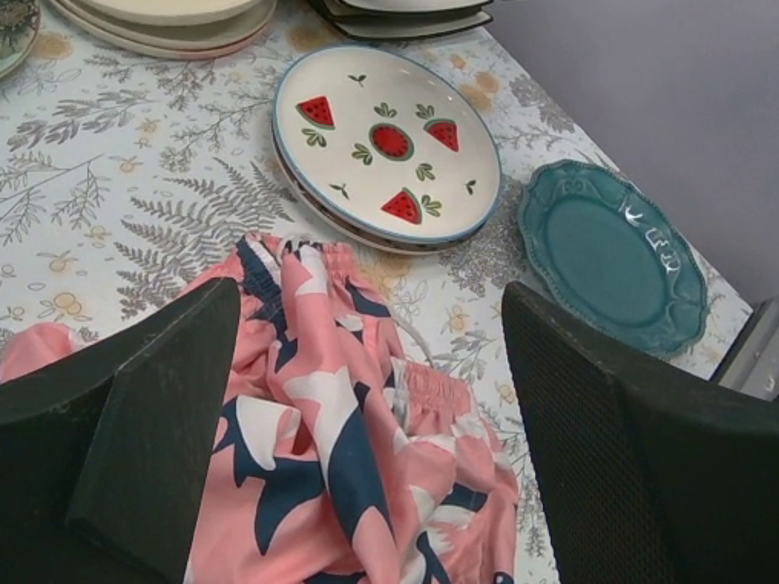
Gripper tips nearest to the cream plate near (377, 138) or the floral table cover near (74, 192)? Tell me briefly.
Nearer: the floral table cover
Estimate how far the pink cloth near (361, 469) sits to the left or right of the gripper tips. Tell me briefly.
Probably 0.3 cm left.
